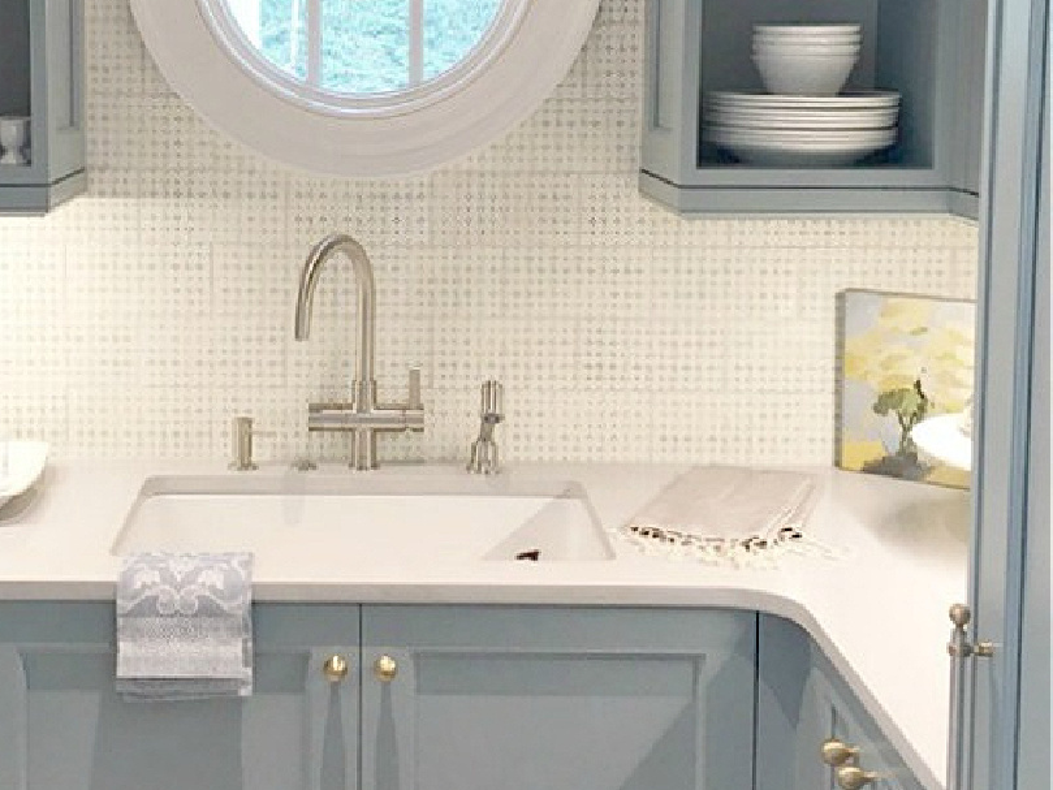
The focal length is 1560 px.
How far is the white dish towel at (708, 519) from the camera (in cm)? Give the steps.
Opposite edges: (624, 526), (802, 539)
Real size ≈ 25.5 cm
Size in the image = √((802 − 624)² + (539 − 526)²) = 178 px
Depth = focal length × real size / size in the image = 1560 × 25.5 / 178 = 223.5 cm
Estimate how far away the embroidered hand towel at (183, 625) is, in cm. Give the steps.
Opposite edges: (183, 553), (183, 697)
Real size ≈ 18.3 cm
Size in the image = 697 − 553 = 144 px
Depth = focal length × real size / size in the image = 1560 × 18.3 / 144 = 198.2 cm
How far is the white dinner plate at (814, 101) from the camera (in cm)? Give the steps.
Opposite edges: (705, 99), (900, 99)
Real size ≈ 28.1 cm
Size in the image = 900 − 705 = 195 px
Depth = focal length × real size / size in the image = 1560 × 28.1 / 195 = 224.8 cm
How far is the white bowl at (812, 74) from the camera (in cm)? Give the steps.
Opposite edges: (754, 61), (858, 57)
Real size ≈ 15.4 cm
Size in the image = √((858 − 754)² + (61 − 57)²) = 104 px
Depth = focal length × real size / size in the image = 1560 × 15.4 / 104 = 231.0 cm
